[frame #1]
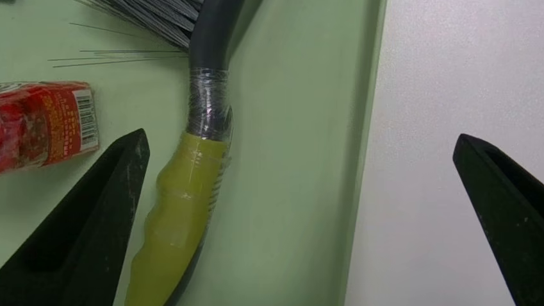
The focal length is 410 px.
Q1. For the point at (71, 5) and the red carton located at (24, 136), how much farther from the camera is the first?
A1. Roughly 6.1 centimetres.

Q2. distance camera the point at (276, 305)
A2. It's roughly 21.2 centimetres from the lens.

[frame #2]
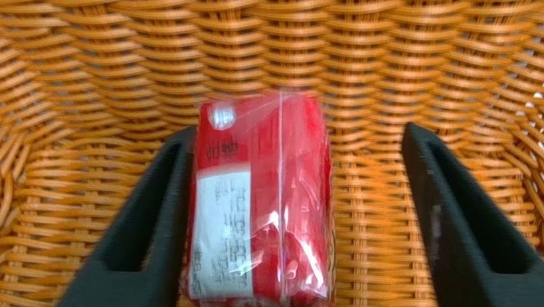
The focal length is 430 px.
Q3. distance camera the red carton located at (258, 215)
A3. 10.8 centimetres from the camera.

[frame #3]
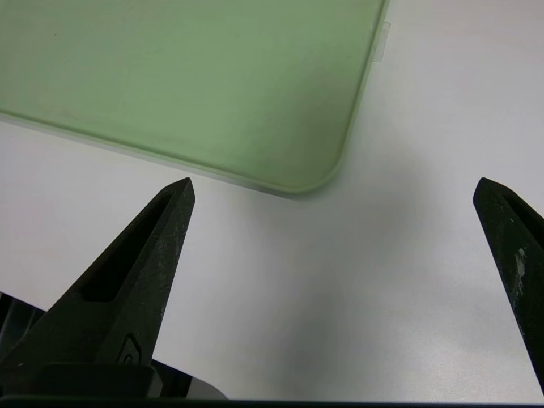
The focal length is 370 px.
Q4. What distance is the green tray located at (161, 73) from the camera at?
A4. Roughly 31.0 centimetres.

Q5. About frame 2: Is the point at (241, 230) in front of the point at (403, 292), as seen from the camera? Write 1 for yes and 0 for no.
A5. 1

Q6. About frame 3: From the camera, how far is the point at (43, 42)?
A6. Roughly 35.4 centimetres.

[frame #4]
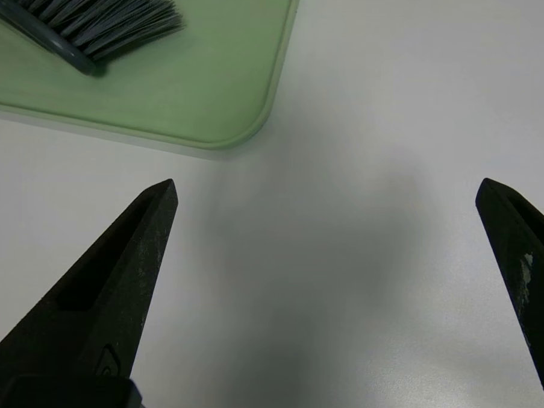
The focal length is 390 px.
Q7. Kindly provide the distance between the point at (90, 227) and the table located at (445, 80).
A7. Somewhere around 22.6 centimetres.

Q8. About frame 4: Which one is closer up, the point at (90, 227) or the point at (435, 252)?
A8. the point at (435, 252)

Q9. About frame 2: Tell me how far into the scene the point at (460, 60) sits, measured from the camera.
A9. Somewhere near 17.7 centimetres.

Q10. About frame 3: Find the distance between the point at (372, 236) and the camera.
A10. Its depth is about 24.0 centimetres.

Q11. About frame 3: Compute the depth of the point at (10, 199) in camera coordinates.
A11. It's about 33.9 centimetres away.

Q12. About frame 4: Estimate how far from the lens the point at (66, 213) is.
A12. Around 24.8 centimetres.

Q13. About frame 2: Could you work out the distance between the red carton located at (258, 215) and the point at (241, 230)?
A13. Looks like 0.6 centimetres.

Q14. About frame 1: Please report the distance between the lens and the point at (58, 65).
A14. Looks like 21.4 centimetres.

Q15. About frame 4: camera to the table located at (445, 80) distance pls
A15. Roughly 21.5 centimetres.

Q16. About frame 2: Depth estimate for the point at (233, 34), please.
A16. The depth is 16.6 centimetres.

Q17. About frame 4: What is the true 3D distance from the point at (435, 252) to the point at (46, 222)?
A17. They're about 23.3 centimetres apart.

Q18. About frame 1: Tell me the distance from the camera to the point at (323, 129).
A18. That's 20.6 centimetres.

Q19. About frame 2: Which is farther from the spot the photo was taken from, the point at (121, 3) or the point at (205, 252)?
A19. I'd go with the point at (121, 3).

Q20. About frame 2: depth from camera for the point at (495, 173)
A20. Approximately 20.7 centimetres.

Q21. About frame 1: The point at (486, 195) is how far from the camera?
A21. Looks like 10.6 centimetres.

